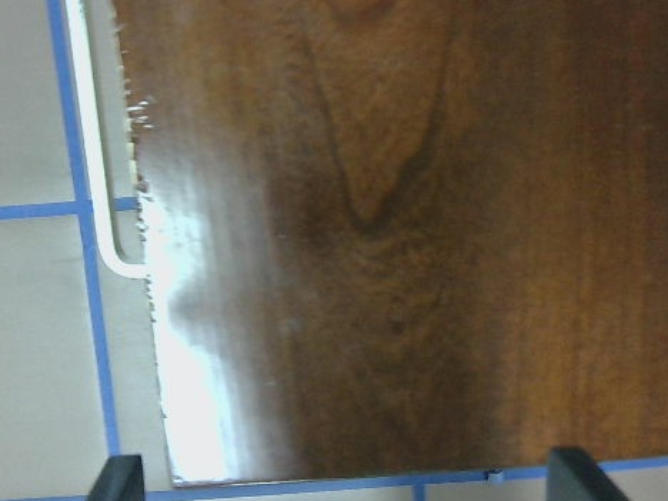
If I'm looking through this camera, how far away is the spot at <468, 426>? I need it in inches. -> 12.2
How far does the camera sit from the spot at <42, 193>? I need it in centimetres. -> 48.8
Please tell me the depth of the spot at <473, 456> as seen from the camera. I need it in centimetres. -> 31.3
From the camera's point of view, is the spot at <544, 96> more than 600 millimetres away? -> No.
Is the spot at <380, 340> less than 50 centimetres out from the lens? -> Yes.
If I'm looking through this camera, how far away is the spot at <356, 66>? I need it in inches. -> 11.0
